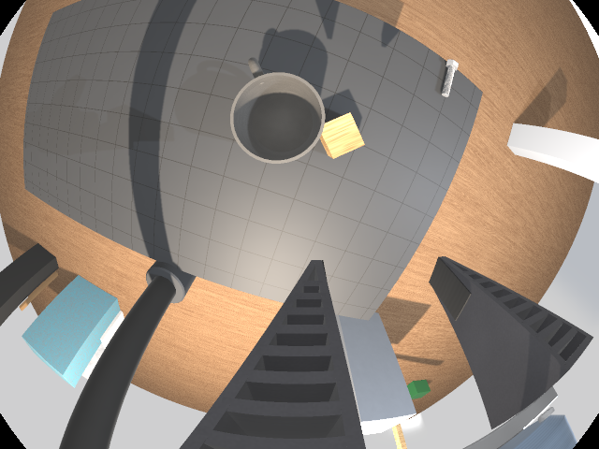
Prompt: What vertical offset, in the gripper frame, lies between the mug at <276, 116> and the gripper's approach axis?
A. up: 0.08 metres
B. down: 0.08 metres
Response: A

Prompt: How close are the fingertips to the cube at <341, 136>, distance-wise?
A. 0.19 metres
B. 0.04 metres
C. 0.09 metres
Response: A

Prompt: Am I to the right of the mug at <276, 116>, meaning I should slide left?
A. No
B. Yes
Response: B

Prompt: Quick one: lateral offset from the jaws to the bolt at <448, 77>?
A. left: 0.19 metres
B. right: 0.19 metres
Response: B

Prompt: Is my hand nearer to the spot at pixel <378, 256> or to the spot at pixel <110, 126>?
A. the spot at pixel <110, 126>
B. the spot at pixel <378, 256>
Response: B

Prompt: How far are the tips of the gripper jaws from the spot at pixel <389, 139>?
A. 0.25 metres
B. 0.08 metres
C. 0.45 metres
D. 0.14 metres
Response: A

